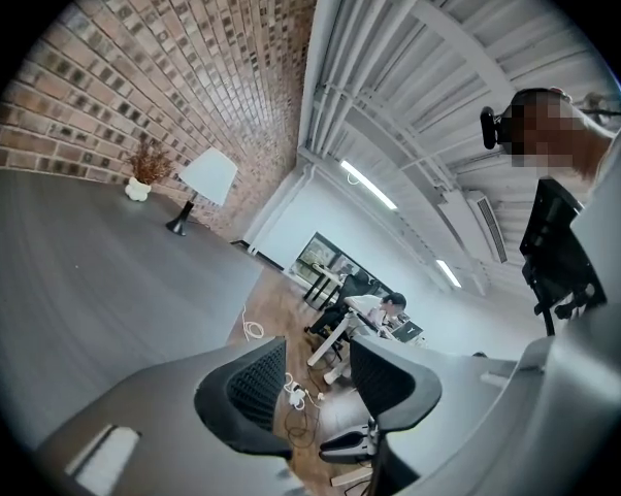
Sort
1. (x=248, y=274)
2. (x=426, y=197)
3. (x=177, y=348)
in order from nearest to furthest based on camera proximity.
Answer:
(x=177, y=348) → (x=248, y=274) → (x=426, y=197)

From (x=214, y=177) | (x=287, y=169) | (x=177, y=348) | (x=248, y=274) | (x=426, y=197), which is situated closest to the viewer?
(x=177, y=348)

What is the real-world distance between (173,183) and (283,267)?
3.12 metres

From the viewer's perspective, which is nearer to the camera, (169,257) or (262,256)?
(169,257)

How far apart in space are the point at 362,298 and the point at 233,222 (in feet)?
7.48

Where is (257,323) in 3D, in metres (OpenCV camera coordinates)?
(-0.576, 0.809, 1.534)

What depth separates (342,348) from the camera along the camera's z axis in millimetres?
2015

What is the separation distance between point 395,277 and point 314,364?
365.3cm

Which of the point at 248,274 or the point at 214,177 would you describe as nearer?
the point at 214,177

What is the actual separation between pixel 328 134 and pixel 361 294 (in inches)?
97.86

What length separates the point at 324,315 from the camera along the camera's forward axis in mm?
1864

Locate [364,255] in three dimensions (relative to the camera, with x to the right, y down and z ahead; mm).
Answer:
(1435, 185, 4005)

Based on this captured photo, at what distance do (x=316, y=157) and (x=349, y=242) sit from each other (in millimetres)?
2162

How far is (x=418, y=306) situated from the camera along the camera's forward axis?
422.5 centimetres

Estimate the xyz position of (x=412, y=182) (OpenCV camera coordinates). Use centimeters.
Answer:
(145.2, -96.7, 193.4)

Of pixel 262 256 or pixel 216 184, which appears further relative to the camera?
pixel 262 256

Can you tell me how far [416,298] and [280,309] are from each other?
4.42m

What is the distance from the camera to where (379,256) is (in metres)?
4.03

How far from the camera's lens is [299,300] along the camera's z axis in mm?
2954

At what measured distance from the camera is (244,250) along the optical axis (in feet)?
11.48

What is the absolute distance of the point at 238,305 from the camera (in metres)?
0.43

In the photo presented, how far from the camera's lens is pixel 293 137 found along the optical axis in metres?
2.25

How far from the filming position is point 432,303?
157.26 inches
